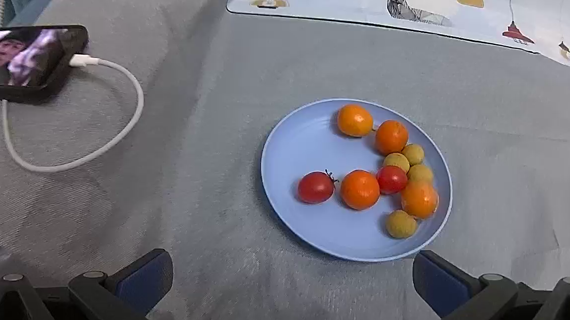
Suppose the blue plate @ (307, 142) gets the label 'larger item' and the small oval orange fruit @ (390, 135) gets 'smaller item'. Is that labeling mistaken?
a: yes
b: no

b

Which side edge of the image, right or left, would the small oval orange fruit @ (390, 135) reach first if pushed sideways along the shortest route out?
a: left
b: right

b

